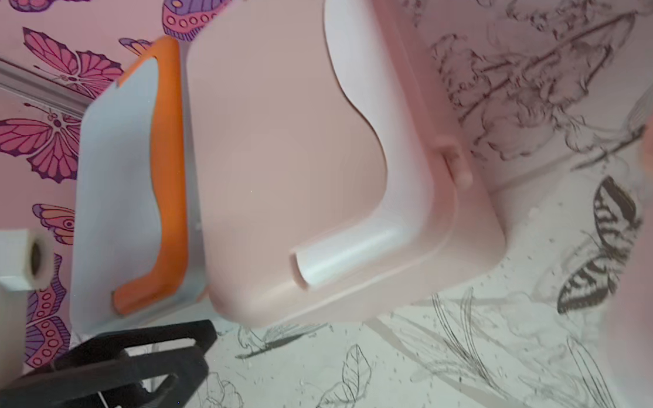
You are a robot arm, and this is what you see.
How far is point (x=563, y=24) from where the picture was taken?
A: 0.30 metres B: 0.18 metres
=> A
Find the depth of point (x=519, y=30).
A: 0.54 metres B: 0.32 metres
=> B
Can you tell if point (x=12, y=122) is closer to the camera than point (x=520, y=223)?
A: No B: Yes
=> A
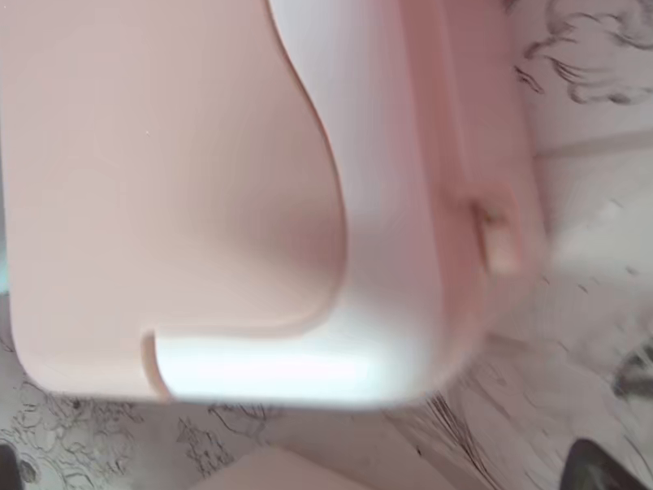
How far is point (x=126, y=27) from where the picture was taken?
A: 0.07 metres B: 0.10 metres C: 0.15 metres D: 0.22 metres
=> C
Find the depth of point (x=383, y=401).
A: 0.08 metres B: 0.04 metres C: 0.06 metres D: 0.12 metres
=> D
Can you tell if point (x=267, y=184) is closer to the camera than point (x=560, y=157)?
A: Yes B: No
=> A
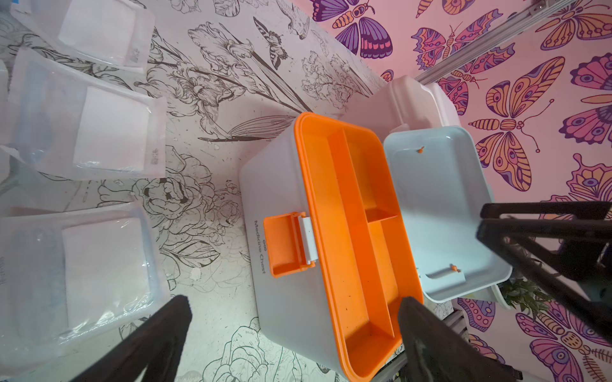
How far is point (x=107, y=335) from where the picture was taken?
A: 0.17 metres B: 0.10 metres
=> A
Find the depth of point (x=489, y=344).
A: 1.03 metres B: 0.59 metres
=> B
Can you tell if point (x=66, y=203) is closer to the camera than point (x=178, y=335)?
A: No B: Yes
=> A
